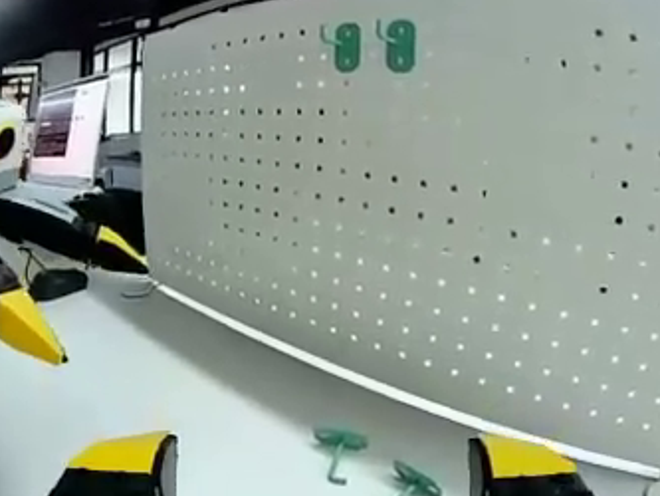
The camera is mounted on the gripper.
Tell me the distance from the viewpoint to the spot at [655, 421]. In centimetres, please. 24.2
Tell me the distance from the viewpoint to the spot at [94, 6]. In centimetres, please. 60.8
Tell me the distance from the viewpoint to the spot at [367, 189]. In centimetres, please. 35.7
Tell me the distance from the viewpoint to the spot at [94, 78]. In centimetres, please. 74.3
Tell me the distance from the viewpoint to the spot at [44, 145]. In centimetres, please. 82.9
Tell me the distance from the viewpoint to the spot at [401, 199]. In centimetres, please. 34.0
